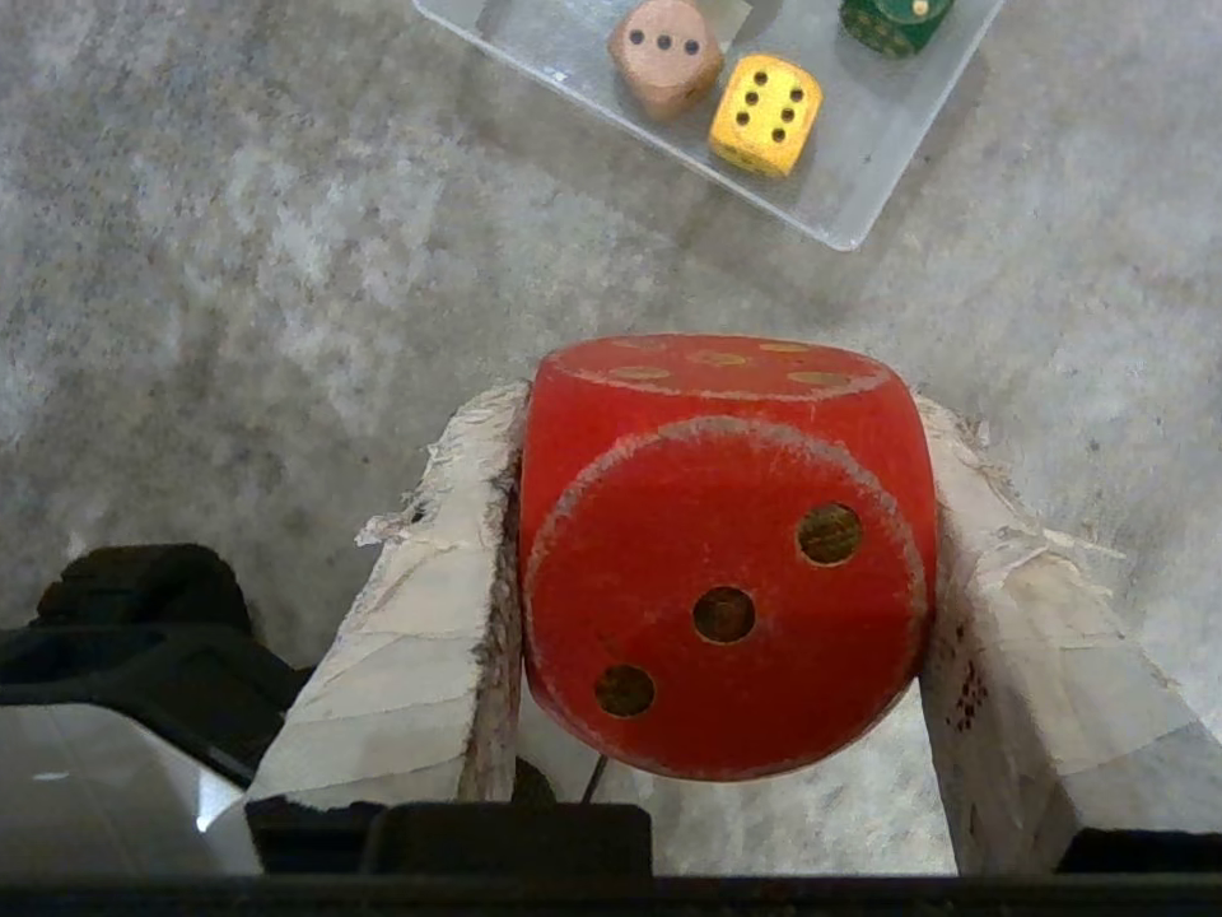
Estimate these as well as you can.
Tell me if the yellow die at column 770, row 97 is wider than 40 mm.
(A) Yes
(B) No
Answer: A
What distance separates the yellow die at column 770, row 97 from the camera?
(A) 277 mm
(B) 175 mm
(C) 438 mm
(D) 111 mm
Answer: C
